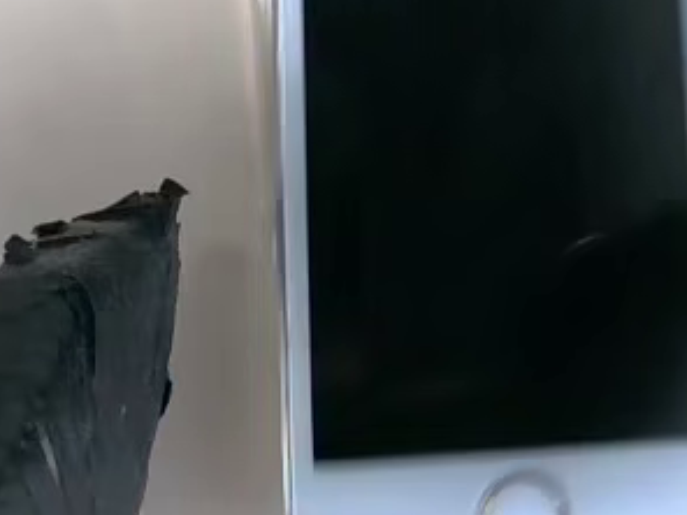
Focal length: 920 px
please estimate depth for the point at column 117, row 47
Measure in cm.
The camera is 11.5 centimeters from the point at column 117, row 47.
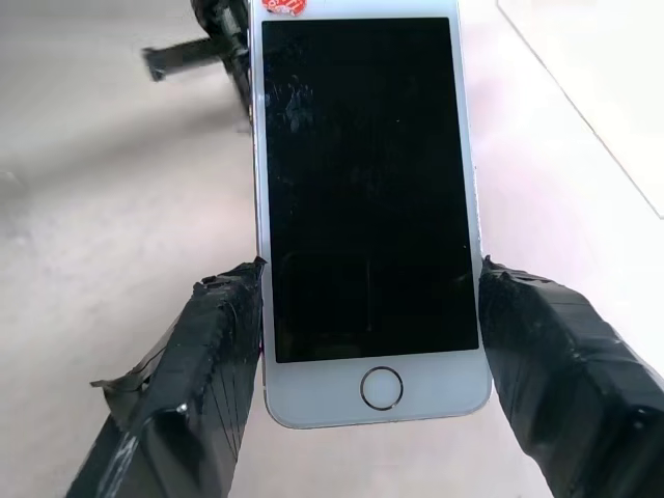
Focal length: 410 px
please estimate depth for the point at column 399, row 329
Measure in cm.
The camera is 9.5 centimeters from the point at column 399, row 329.
